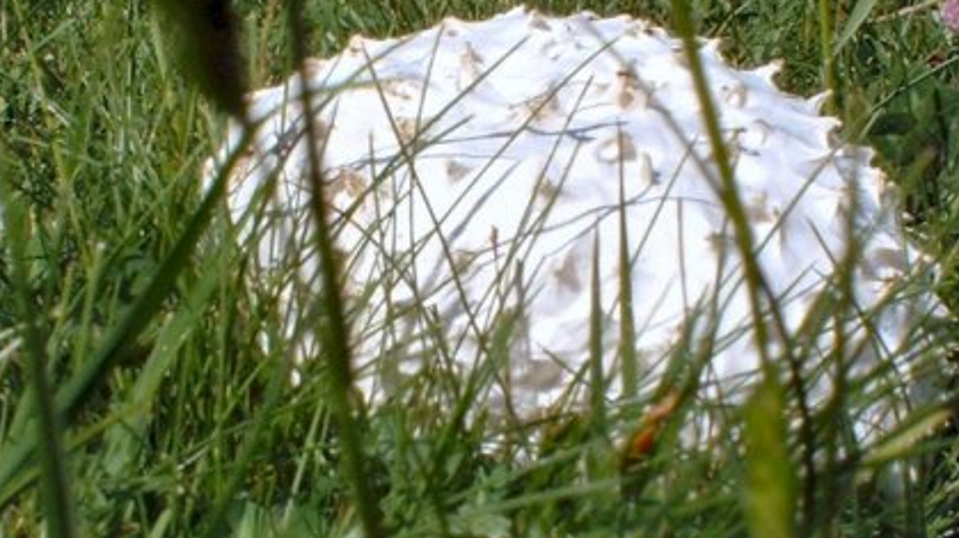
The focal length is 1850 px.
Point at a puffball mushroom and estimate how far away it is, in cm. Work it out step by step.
Position in the image: (580, 223)
Edge pixels: (236, 168), (930, 291)
Size in pixels = sqrt((930 - 236)^2 + (291 - 168)^2) = 705 px
Physical size ≈ 15.0 cm
Depth = focal length * physical size / size in pixels = 1850 * 15.0 / 705 = 39.4 cm
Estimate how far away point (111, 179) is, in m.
0.441
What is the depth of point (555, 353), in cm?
38.2
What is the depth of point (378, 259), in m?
0.392
